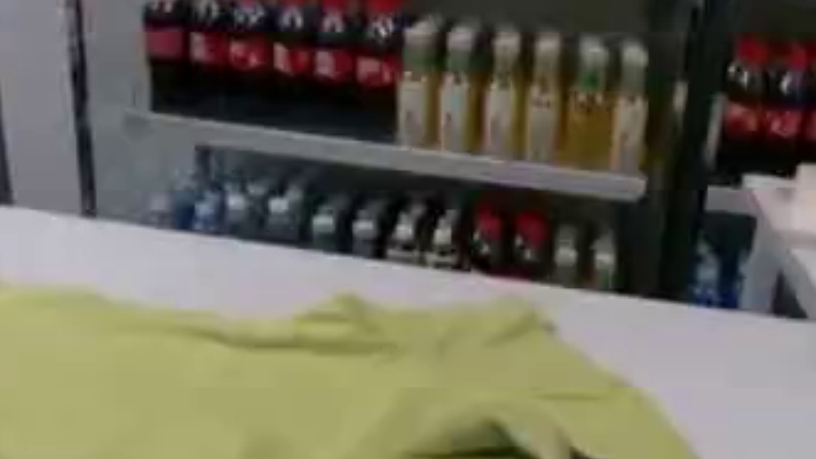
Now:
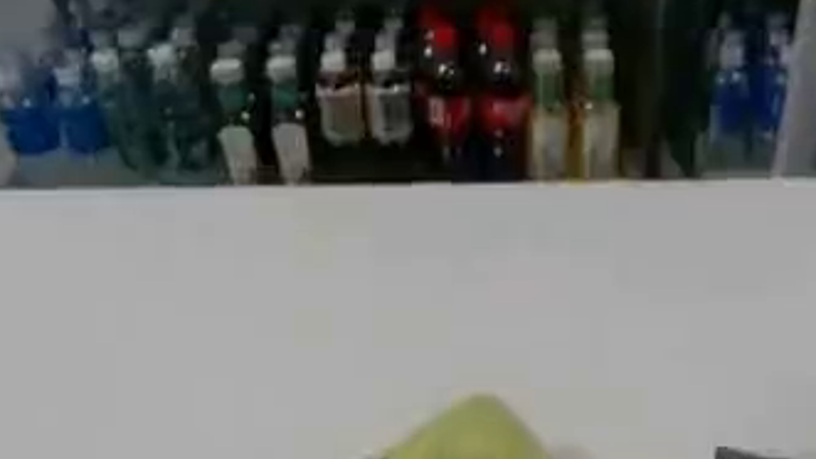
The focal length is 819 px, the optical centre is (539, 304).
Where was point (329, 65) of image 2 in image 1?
[400, 233]
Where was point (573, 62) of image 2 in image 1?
[585, 260]
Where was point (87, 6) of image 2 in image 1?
[222, 165]
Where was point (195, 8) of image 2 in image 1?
[306, 178]
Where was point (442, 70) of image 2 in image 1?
[485, 250]
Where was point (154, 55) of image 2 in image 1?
[271, 204]
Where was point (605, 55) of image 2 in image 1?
[610, 259]
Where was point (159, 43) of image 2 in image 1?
[276, 197]
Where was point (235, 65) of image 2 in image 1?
[329, 221]
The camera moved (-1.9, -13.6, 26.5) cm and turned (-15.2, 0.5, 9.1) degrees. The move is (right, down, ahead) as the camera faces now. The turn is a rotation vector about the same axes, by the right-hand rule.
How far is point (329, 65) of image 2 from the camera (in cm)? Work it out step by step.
Match in image 1: (400, 233)
Lens distortion: small
Corrected for the turn = (400, 233) rotated by (15.2, -0.5, -9.1) degrees = (356, 30)
Parallax in y = 30 − 65 = -35 px
Pixels from centre = 30 − 304 = -274 px
Depth = (focal length × move down − pixels from centre × move ahead) ÷ parallax = (819 × (-13.6) − (-274) × 26.5) ÷ (-35) = (-11138.4 − (-7261)) ÷ (-35) = -3877.4 ÷ (-35) = 110.8 cm
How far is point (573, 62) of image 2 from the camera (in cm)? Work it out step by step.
Match in image 1: (585, 260)
Lens distortion: small
Corrected for the turn = (585, 260) rotated by (15.2, -0.5, -9.1) degrees = (554, 28)
Parallax in y = 28 − 62 = -34 px
Pixels from centre = 28 − 304 = -276 px
Depth = (focal length × move down − pixels from centre × move ahead) ÷ parallax = (819 × (-13.6) − (-276) × 26.5) ÷ (-34) = (-11138.4 − (-7314)) ÷ (-34) = -3824.4 ÷ (-34) = 112.5 cm
